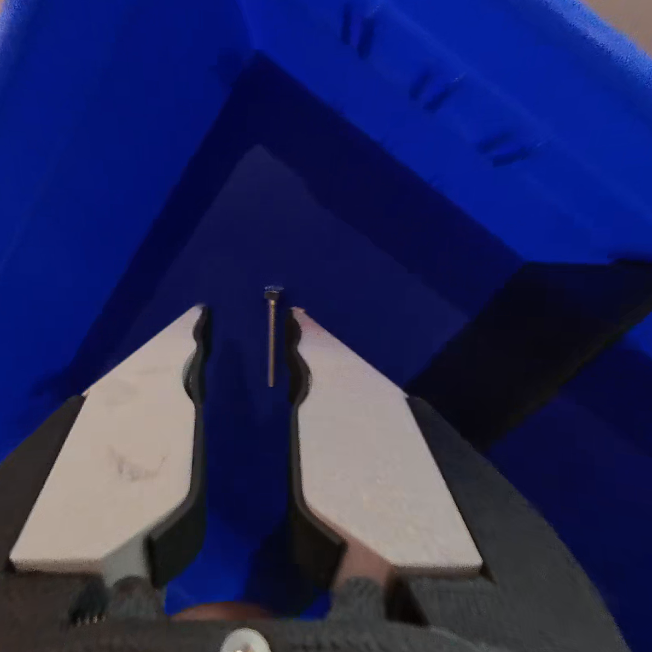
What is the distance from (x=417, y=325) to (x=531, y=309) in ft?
0.156

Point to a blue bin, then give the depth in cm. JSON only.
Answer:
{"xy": [88, 167], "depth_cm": 12.3}

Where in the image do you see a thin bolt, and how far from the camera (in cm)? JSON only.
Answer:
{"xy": [271, 337], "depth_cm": 18.8}

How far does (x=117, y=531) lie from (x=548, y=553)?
0.210 feet

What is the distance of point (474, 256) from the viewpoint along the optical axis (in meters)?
0.187

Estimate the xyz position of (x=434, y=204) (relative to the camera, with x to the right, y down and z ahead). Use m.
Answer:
(0.038, -0.045, 0.183)

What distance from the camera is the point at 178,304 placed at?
0.630ft

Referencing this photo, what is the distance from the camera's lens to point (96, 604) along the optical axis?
0.184 ft

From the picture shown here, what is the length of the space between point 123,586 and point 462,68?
0.384ft

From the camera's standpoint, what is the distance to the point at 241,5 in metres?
0.141

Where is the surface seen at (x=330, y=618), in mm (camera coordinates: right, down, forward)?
(0, 38, 55)

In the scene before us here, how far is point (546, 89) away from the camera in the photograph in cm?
9.6

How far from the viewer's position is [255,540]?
217 mm

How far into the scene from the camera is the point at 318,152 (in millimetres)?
178

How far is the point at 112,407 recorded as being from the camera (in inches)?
3.26
